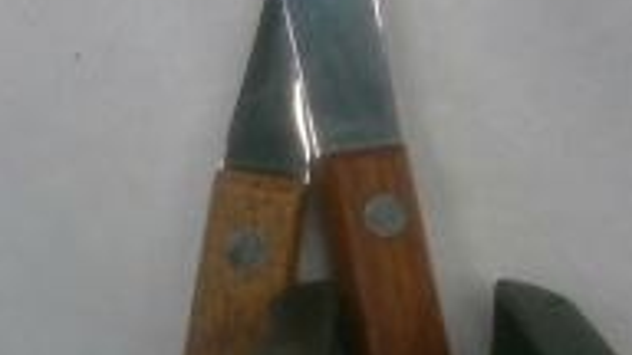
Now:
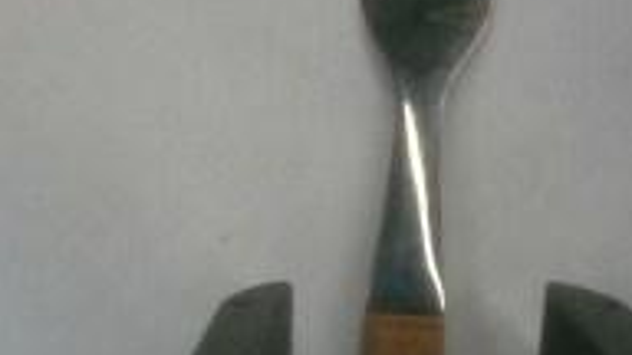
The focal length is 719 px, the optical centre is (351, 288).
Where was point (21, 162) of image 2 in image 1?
out of view
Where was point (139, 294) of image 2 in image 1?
out of view
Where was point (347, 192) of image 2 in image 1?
[227, 29]
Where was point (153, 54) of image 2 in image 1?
out of view
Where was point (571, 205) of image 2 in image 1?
[473, 83]
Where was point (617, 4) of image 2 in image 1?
out of view
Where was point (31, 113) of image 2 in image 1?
out of view
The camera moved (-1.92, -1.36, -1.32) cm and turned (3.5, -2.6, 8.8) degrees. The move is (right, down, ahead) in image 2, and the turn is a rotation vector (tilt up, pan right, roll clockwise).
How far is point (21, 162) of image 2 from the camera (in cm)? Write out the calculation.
Same point in image 1: out of view, so can't triangulate
Estimated depth ≈ 13.3 cm
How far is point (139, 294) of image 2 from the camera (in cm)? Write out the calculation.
Same point in image 1: out of view, so can't triangulate
Estimated depth ≈ 13.1 cm
